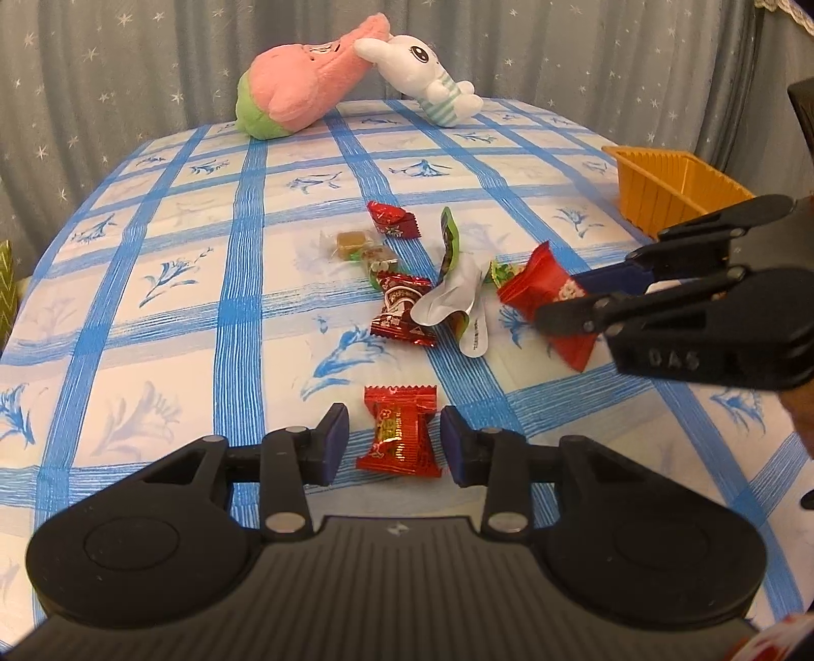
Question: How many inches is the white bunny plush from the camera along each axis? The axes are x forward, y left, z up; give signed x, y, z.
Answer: 15.6, -0.4, 12.9

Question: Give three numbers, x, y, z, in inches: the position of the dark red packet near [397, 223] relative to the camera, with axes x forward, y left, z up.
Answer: 10.5, 0.0, 2.8

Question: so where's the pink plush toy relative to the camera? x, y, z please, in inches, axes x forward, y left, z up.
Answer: 14.9, 4.9, 11.2

